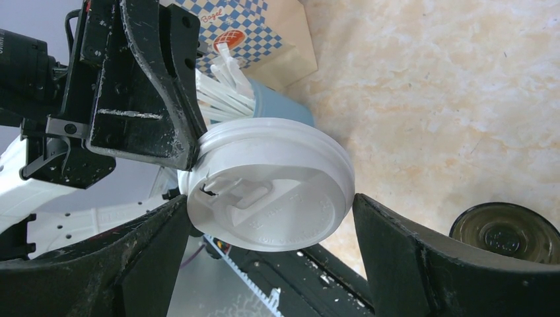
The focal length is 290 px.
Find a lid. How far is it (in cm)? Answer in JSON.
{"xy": [271, 191], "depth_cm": 14.0}
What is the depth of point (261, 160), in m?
0.123
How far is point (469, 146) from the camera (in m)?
0.372
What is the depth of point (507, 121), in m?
0.351
